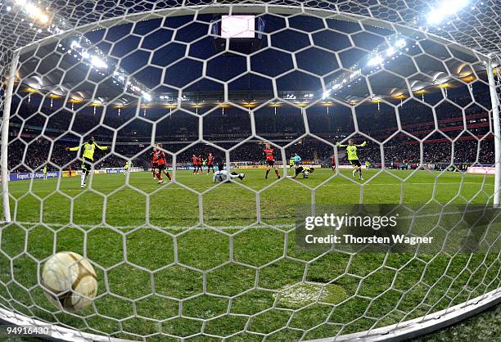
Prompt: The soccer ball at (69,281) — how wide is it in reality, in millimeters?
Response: 220 millimeters

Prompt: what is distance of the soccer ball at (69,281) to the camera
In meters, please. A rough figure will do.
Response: 1.19 meters

